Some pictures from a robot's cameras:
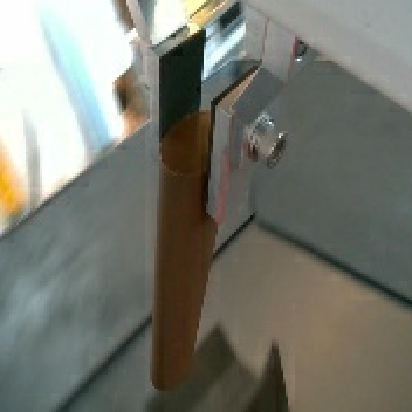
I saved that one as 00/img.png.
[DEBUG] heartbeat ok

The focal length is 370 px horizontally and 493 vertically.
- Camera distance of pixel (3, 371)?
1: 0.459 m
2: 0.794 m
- 1
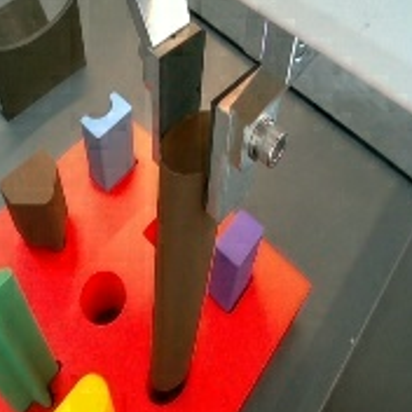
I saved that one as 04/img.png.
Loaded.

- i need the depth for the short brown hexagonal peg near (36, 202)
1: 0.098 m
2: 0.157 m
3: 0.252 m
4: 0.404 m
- 3
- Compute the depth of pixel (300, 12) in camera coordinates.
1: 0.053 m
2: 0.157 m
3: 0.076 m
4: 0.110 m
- 3
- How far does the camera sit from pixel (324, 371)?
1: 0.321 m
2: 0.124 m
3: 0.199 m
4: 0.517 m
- 1
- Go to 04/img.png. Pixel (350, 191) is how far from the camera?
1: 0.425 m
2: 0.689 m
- 1
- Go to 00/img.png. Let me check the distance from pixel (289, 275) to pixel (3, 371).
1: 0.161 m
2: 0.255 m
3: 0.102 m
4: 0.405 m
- 4
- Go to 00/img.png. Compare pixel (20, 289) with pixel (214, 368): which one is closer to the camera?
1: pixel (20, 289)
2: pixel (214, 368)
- 2
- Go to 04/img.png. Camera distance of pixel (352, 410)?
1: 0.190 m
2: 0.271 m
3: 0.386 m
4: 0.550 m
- 2
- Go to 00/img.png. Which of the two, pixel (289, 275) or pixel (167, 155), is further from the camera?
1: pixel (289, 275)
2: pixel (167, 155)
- 1
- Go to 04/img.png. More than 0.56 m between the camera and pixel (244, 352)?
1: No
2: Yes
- 1
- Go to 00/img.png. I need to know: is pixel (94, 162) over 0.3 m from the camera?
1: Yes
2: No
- 1
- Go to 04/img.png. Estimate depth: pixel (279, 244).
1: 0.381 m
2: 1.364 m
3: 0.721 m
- 1
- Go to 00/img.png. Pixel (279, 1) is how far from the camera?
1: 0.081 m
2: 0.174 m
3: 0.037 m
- 1
